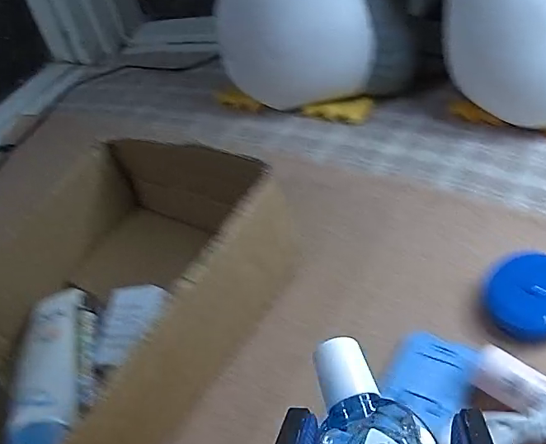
1. I'm checking: the point at (325, 172) further than 6 in from the camera? Answer yes or no.
yes
2. What's the z-distance of the blue stand @ (430, 380) from the camera?
roughly 8.3 in
3. Of the two, the point at (535, 318) and the point at (145, 195), which is closest to the camera?
the point at (535, 318)
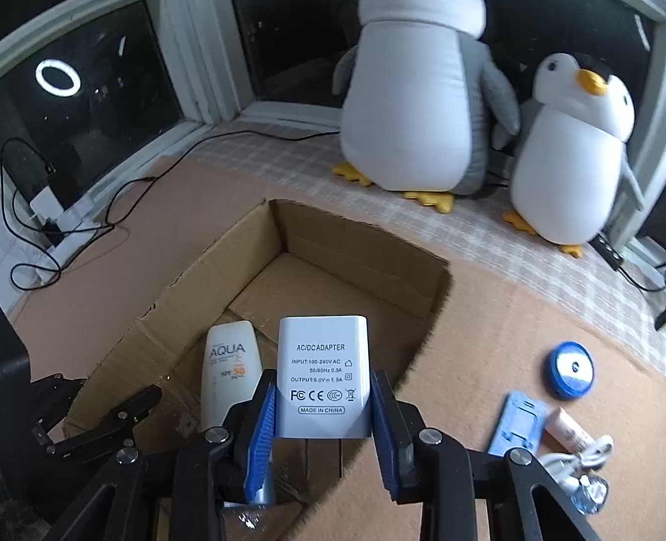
4. I'm checking: the large plush penguin @ (414, 85) further than 20 in from the camera? Answer yes or no.
no
5. What's the z-distance of the open cardboard box @ (361, 252) from the camera?
roughly 9.2 in
6. Of the two, the checked cloth strip @ (568, 278) and the round blue disc @ (569, 368), which is closest to the camera?
the round blue disc
